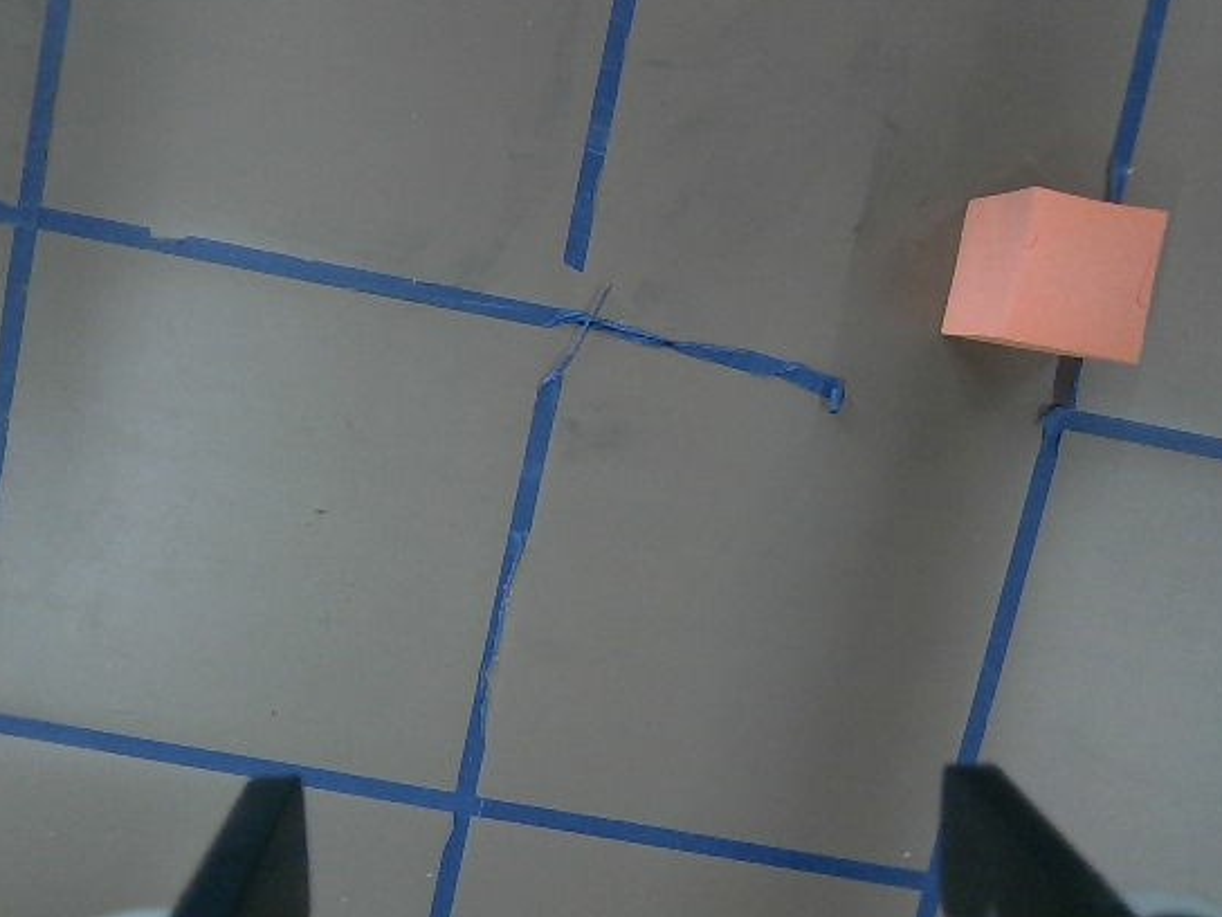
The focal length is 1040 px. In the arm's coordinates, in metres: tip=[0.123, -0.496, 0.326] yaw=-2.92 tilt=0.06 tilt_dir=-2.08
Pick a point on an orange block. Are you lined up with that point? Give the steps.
Orange block: pixel (1056, 268)
Going straight down, the gripper lands at: (544, 502)
Offset right in the image ≈ 0.209 m
Offset up in the image ≈ 0.098 m
Image right, in the arm's axes = (cos(yaw), sin(yaw)) = (cos(-2.92), sin(-2.92)) = (-0.976, -0.220)
Image up, in the arm's axes = (-sin(yaw), cos(yaw)) = (0.220, -0.976)
Move = offset right × image right + offset up × image up = 0.209 × (-0.976, -0.220) + 0.098 × (0.220, -0.976) = (-0.182, -0.142) m
Goal = tip + move = (0.123, -0.496) + (-0.182, -0.142) = (-0.059, -0.638) m
Distance to move = √((-0.182)² + (-0.142)²) = 0.231 m
Lined up (within 0.02 m)? 0.231 ≥ 0.02, so no
